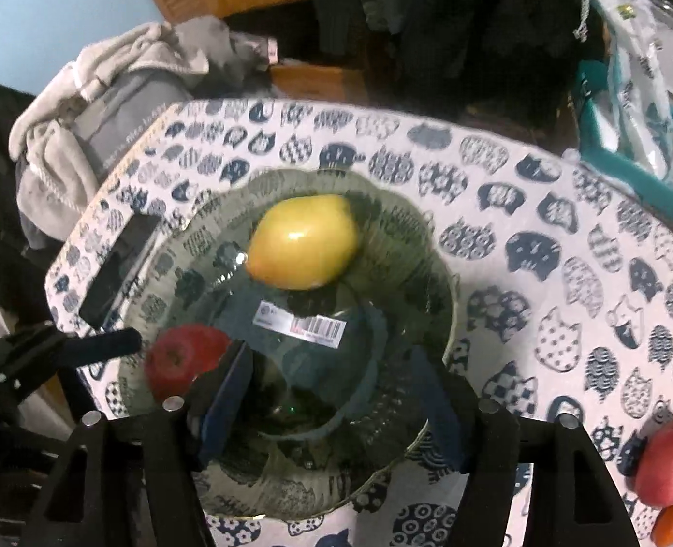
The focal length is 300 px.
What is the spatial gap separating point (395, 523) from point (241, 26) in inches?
42.10

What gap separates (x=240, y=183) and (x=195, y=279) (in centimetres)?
11.7

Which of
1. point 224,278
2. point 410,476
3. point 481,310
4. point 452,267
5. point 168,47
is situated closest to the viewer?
point 410,476

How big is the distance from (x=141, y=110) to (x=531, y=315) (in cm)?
60.8

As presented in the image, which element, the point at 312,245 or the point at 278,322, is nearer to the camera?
the point at 312,245

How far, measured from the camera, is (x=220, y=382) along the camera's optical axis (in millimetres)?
86

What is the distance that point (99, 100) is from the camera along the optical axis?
31.6cm

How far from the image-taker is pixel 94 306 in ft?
0.884

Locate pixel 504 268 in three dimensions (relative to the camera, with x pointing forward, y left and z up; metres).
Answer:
(0.175, -0.111, 0.003)

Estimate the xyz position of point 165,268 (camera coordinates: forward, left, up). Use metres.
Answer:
(0.281, 0.182, 0.005)

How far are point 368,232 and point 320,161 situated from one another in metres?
0.100

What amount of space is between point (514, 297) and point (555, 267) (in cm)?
3.8

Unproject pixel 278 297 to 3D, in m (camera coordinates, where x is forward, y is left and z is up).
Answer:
(0.234, 0.046, -0.019)

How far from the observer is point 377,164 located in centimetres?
25.2

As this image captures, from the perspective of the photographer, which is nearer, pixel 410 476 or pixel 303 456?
pixel 410 476

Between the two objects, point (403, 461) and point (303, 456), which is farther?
point (303, 456)

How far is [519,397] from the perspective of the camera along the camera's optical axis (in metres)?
0.136

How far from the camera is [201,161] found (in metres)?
0.341

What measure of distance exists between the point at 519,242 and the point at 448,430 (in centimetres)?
15.6

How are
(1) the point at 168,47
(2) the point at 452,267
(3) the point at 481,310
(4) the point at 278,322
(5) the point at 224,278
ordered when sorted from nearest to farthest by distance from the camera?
(3) the point at 481,310 → (2) the point at 452,267 → (4) the point at 278,322 → (5) the point at 224,278 → (1) the point at 168,47

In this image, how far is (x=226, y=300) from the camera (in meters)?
0.249

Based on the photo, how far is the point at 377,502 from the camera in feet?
0.431

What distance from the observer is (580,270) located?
0.154 metres
